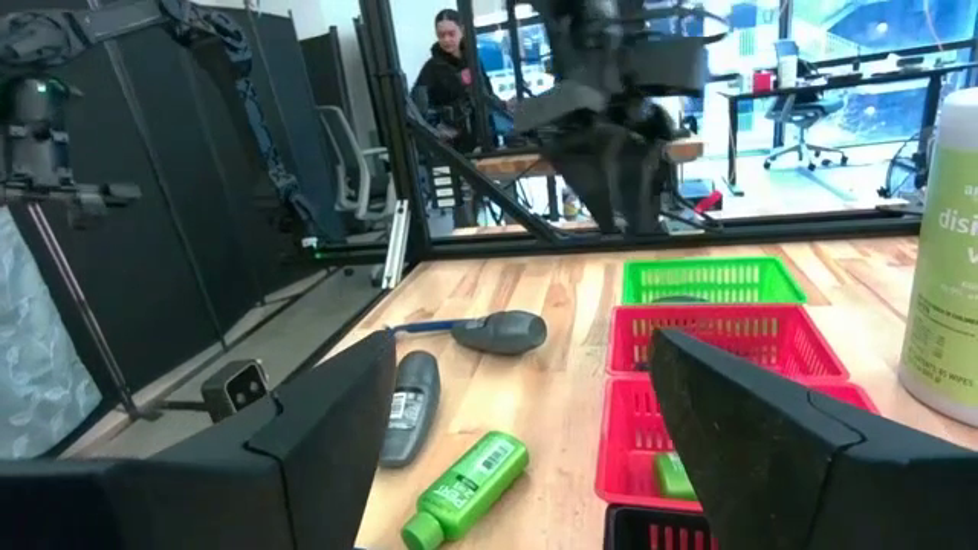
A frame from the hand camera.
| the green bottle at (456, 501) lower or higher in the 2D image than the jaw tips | lower |
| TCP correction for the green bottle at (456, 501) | 2.9 cm to the left, 18.3 cm down |
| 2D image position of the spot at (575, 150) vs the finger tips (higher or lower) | higher |
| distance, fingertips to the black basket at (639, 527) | 18.3 cm |
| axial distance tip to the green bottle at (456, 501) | 14.1 cm |
